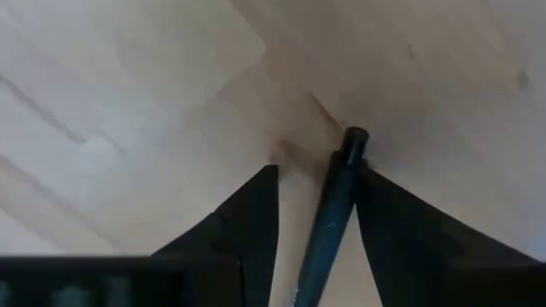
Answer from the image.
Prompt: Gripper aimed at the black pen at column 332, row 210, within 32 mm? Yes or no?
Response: Yes.

